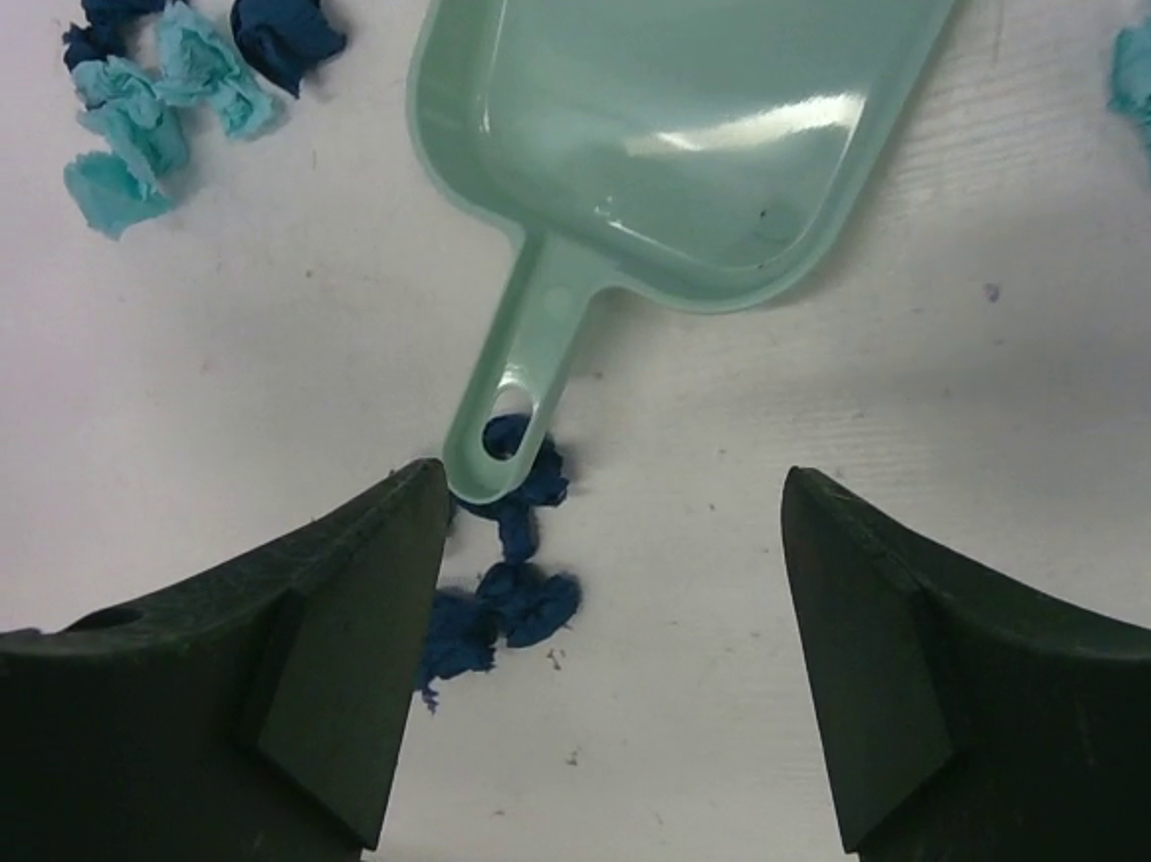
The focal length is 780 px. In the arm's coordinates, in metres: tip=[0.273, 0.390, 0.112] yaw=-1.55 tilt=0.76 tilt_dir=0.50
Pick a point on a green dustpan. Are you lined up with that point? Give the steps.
Green dustpan: at (694, 90)
Spot straight below the gripper: (753, 381)
Error right in the picture ≈ -0.021 m
Error up in the picture ≈ 0.086 m
Picture right, in the arm's axes = (cos(yaw), sin(yaw)) = (cos(-1.55), sin(-1.55)) = (0.021, -1.000)
Picture up, in the arm's axes = (-sin(yaw), cos(yaw)) = (1.000, 0.021)
Move = error right × picture right + error up × picture up = -0.021 × (0.021, -1.000) + 0.086 × (1.000, 0.021) = (0.086, 0.023) m
New position = tip + move = (0.273, 0.390) + (0.086, 0.023) = (0.359, 0.413) m
Distance to move = √(0.086² + 0.023²) = 0.089 m
Lined up (within 0.02 m)? 0.089 ≥ 0.02, so no
